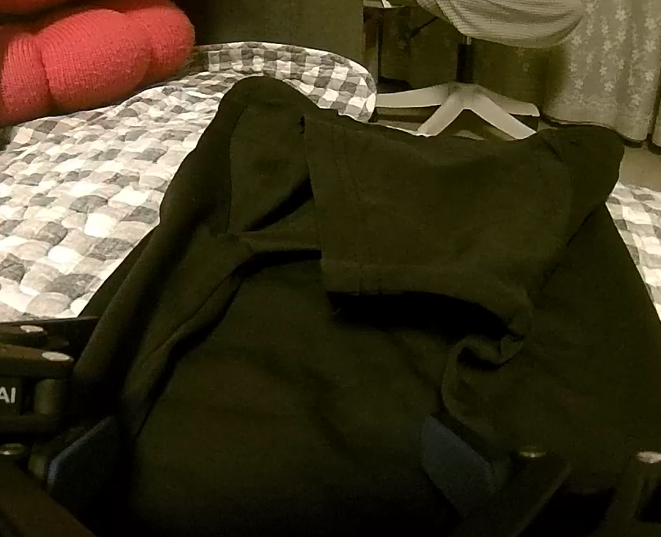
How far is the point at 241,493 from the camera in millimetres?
131

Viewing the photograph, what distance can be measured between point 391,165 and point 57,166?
0.205 meters

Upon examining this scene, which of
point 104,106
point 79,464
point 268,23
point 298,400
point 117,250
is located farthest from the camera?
point 268,23

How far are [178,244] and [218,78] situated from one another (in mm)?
370

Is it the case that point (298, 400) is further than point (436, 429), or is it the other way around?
point (298, 400)

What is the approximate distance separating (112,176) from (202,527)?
0.738 feet

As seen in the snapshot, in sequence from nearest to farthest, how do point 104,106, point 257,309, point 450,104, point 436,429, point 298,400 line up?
point 436,429
point 298,400
point 257,309
point 104,106
point 450,104

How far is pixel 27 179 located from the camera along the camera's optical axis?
29.7cm

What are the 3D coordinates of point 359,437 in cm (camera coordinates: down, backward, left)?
(4.8, -15.0, -0.9)

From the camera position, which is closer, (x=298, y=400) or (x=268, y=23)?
(x=298, y=400)

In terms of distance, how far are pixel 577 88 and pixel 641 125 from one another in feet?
0.778

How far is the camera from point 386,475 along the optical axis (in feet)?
0.455

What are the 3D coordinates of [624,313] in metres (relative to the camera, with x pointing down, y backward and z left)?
(0.016, -0.186, -0.113)

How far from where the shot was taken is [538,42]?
115.2 cm

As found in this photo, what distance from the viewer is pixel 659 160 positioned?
57.56 inches

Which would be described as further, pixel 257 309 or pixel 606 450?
pixel 257 309

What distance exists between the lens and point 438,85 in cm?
149.8

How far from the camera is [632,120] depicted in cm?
148.9

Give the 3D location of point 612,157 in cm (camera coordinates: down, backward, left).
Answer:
(-6.8, -29.6, -17.3)

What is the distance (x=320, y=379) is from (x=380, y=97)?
1.456 metres

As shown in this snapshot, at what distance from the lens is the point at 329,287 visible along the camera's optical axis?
0.531ft

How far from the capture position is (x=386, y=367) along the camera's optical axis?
174 mm

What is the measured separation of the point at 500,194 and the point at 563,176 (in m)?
0.050
